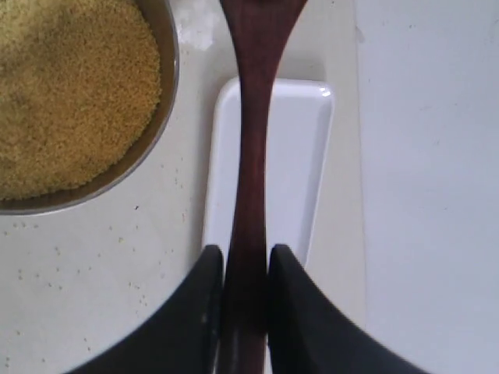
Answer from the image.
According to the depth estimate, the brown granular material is 20 centimeters from the camera.
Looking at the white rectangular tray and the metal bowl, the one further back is the white rectangular tray.
